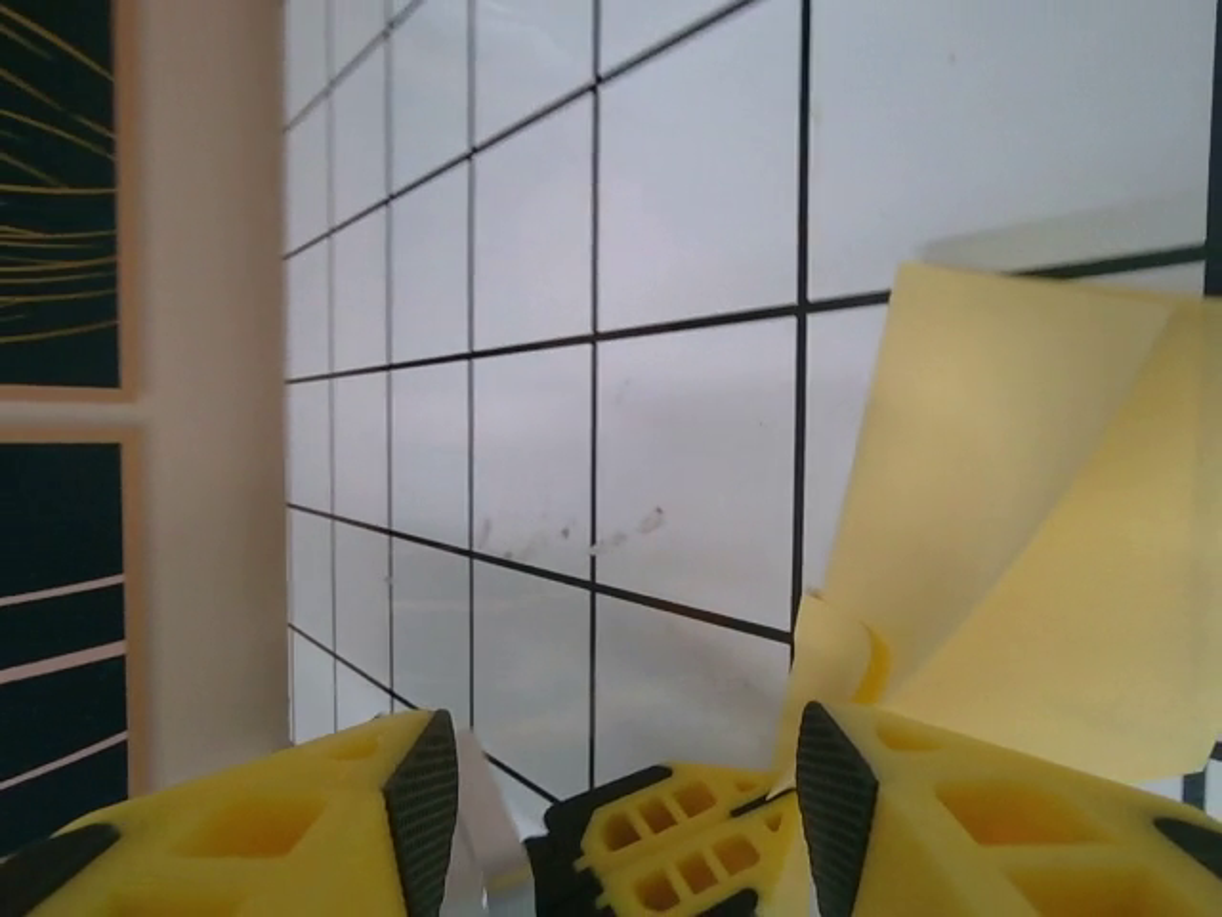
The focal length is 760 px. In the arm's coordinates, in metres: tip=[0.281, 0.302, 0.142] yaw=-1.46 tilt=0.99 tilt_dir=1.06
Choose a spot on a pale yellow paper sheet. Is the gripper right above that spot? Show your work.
Pale yellow paper sheet: pixel (1020, 597)
Where the gripper would land: (1059, 625)
Offset right in the picture ≈ -0.008 m
Offset up in the picture ≈ 0.006 m
Picture right, in the arm's axes = (cos(yaw), sin(yaw)) = (cos(-1.46), sin(-1.46)) = (0.111, -0.994)
Picture up, in the arm's axes = (-sin(yaw), cos(yaw)) = (0.994, 0.111)
Move = offset right × picture right + offset up × picture up = -0.008 × (0.111, -0.994) + 0.006 × (0.994, 0.111) = (0.005, 0.009) m
New position = tip + move = (0.281, 0.302) + (0.005, 0.009) = (0.286, 0.311) m
Length of the move = √(0.005² + 0.009²) = 0.010 m
Lined up (within 0.02 m)? 0.010 < 0.02, so yes
